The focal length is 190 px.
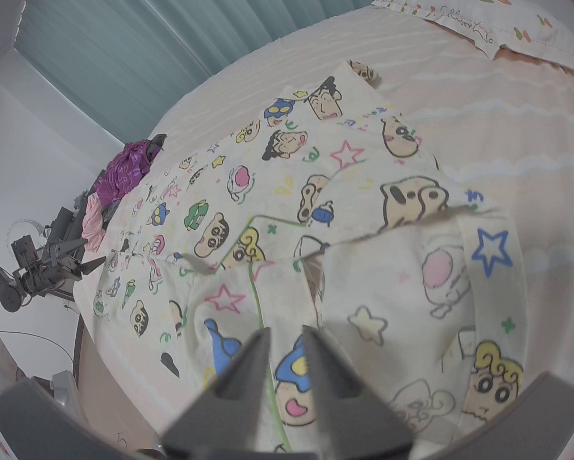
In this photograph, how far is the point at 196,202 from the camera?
0.810 feet

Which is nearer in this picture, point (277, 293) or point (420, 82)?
point (277, 293)

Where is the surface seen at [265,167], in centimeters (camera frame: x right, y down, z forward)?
(-2.4, -6.8, 20.0)

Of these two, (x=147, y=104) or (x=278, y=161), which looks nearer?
(x=278, y=161)

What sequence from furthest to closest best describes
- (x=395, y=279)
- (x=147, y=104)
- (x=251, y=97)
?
1. (x=147, y=104)
2. (x=251, y=97)
3. (x=395, y=279)

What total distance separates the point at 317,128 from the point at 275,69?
39.3 centimetres

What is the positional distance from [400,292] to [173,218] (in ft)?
0.965

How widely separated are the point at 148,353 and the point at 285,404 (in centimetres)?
18.2

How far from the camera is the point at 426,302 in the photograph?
89mm

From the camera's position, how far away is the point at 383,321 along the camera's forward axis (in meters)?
0.088

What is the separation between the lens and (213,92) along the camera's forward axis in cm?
61.1

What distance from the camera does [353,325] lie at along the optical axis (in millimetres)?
92

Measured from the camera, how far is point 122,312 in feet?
0.662

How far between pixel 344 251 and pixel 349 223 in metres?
0.019

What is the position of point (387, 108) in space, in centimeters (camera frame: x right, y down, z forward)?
(9.9, -11.8, 15.1)

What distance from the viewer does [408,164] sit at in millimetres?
114

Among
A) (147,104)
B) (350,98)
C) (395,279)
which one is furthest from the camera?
(147,104)

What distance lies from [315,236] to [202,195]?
19.1cm

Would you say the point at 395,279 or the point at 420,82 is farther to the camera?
the point at 420,82

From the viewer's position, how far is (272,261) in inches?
5.44

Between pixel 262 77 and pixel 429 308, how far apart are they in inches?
22.51

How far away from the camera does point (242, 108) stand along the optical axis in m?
0.343

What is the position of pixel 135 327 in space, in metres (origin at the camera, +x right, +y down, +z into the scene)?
(-0.179, 0.115, 0.166)
